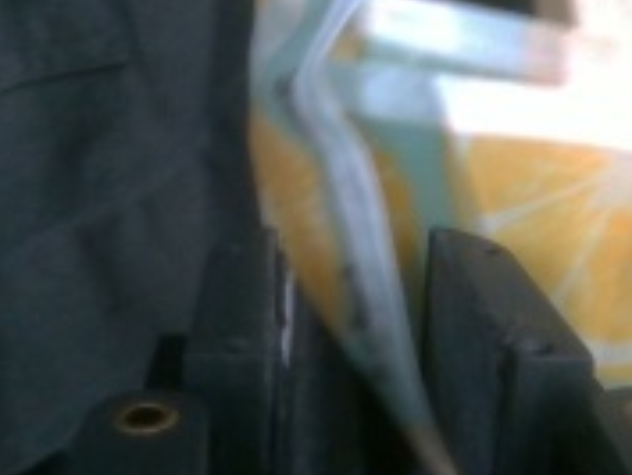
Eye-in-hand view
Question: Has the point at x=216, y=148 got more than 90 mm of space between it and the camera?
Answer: yes

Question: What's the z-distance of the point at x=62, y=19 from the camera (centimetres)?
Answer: around 16.1 cm

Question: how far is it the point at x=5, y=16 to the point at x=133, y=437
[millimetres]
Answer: around 118 mm

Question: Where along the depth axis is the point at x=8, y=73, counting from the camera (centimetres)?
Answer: around 15.1 cm

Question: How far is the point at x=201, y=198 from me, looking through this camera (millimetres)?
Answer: around 156 mm

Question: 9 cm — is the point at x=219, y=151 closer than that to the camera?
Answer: no

